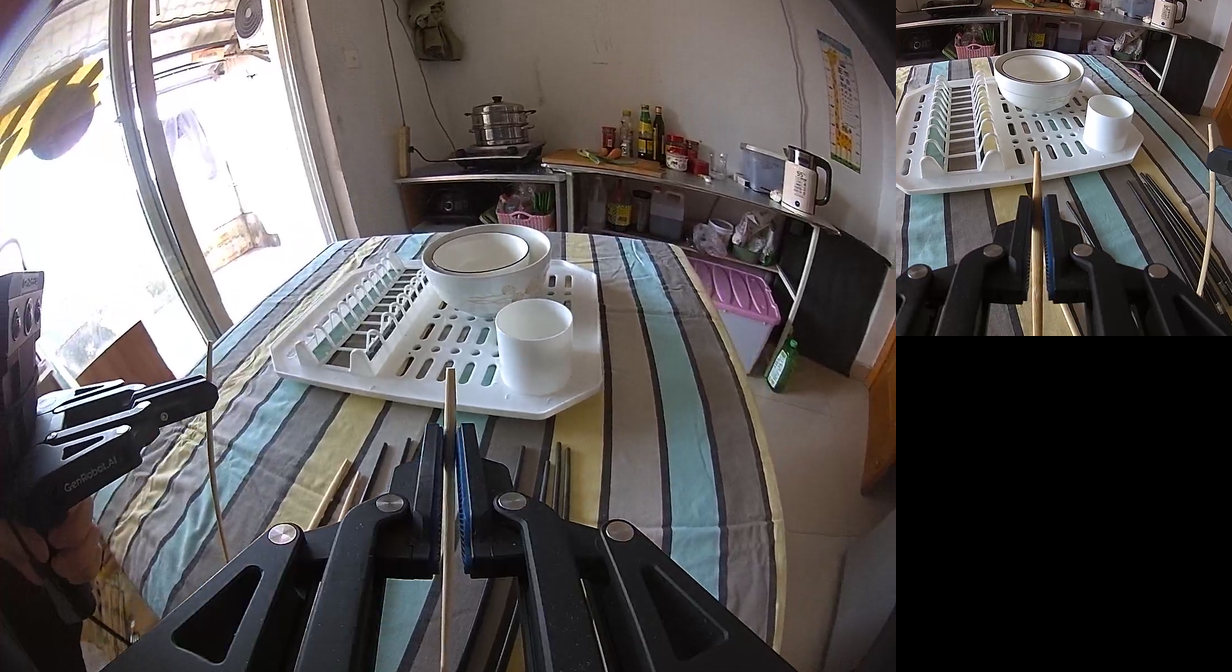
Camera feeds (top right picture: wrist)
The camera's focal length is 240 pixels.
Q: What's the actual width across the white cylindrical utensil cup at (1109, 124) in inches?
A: Something like 2.5 inches.
